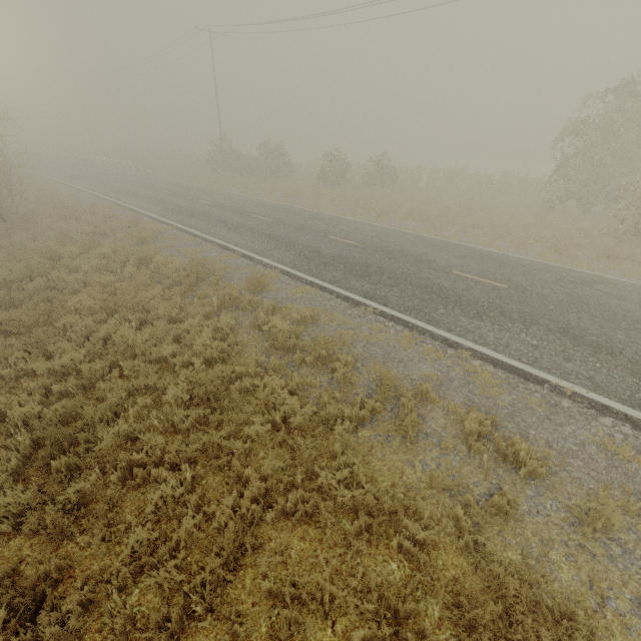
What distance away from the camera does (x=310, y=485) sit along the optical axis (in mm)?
4691

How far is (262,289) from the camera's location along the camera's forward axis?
10445mm

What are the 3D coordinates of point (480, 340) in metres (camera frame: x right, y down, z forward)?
(3.83, 0.47, 7.68)

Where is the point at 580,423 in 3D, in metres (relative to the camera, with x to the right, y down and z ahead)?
(4.67, 1.85, 5.76)

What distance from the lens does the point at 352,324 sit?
8.60 metres

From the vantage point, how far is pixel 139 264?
12.1 m

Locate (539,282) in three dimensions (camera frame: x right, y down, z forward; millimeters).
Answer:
(6983, -1198, 10227)

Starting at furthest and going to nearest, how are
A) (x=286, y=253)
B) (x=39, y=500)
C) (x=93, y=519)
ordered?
(x=286, y=253) > (x=39, y=500) > (x=93, y=519)

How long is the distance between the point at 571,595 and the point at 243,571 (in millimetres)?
3888

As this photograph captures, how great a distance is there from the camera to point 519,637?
3098 millimetres

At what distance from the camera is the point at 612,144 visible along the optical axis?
1544 cm

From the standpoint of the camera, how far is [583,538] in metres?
4.14

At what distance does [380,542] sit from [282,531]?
1.32 m

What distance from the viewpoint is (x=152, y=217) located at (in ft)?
59.7

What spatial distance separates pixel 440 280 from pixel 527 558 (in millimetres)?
7802

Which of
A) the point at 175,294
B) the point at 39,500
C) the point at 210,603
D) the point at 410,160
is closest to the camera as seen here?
the point at 210,603

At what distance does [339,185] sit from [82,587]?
2721cm

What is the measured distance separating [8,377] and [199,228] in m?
10.8

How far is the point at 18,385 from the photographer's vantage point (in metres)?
6.90

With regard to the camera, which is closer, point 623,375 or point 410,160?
point 623,375

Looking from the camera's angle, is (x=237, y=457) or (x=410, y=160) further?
(x=410, y=160)

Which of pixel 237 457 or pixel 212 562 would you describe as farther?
pixel 237 457

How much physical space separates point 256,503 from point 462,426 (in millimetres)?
3690
